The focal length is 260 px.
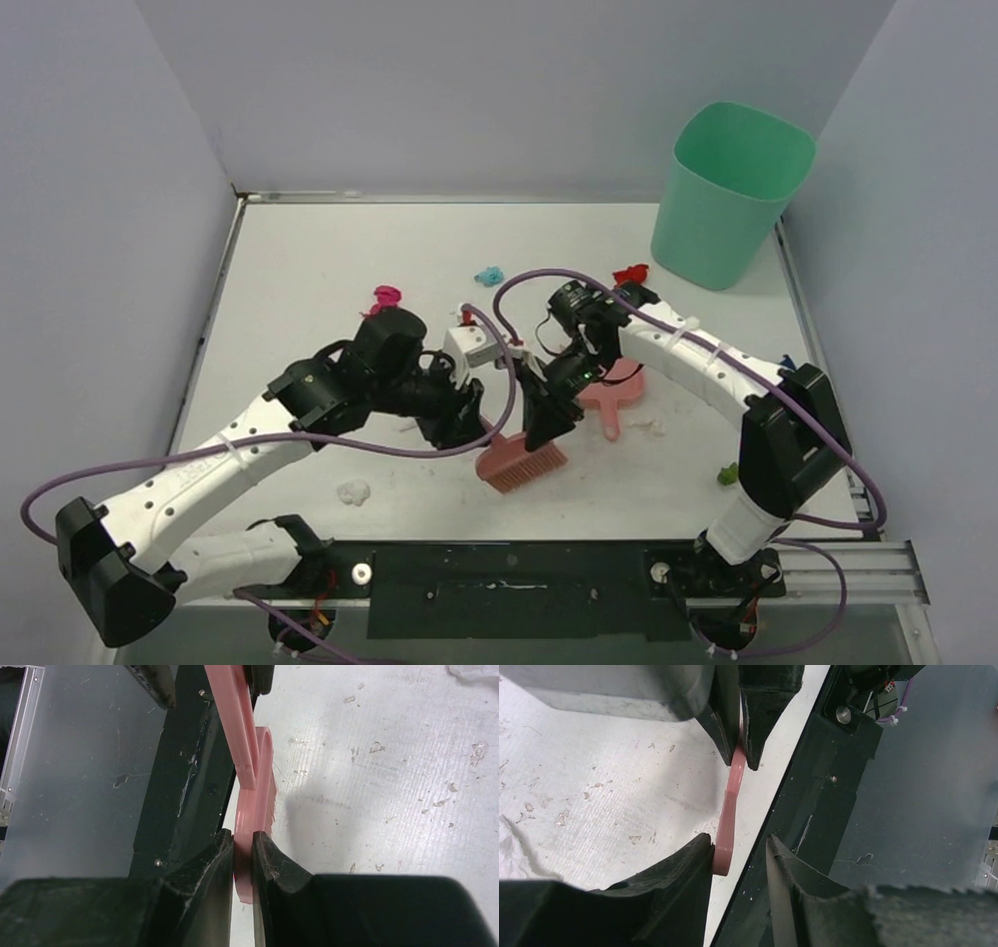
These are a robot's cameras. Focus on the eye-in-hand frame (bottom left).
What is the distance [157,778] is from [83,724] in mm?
222

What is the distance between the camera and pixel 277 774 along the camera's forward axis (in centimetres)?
29.5

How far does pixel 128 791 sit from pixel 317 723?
0.970 feet

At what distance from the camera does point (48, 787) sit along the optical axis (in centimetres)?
49.6

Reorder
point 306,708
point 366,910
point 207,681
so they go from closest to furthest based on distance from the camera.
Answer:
point 366,910 < point 306,708 < point 207,681

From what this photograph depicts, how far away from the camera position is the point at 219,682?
3.31 inches

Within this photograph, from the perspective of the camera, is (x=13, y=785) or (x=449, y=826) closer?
(x=449, y=826)

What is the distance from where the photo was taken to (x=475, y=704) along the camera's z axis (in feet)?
0.73

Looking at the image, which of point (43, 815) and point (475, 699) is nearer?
point (475, 699)

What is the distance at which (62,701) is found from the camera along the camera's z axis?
1.633 feet

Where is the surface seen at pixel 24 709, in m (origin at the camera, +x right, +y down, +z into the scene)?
(-0.477, -0.205, 0.540)

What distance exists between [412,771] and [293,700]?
0.15 meters

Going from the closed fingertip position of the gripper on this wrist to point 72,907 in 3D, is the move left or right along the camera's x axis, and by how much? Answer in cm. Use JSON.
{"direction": "left", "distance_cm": 1.8}

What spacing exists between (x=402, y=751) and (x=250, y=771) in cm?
19.2

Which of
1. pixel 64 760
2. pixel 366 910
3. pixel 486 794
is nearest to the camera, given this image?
pixel 366 910

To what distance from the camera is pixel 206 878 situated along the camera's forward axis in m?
0.08

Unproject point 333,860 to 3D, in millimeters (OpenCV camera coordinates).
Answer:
(88, 56, 262)

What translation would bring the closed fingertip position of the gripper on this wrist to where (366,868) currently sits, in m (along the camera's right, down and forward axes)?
(0.119, 0.044, 0.100)

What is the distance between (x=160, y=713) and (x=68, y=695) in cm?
25.3

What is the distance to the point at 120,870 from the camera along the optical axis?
39.0 cm

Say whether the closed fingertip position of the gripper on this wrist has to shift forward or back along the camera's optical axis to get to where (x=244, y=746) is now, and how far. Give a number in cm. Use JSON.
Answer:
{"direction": "back", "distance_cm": 3.9}

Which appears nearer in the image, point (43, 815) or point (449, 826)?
point (449, 826)

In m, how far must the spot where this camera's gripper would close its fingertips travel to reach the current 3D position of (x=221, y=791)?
0.18

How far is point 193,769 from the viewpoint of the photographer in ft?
1.13

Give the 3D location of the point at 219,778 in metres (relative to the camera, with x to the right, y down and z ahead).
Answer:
(-0.036, -0.034, 0.328)

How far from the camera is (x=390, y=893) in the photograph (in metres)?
0.03

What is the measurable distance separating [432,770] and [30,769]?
0.70 meters
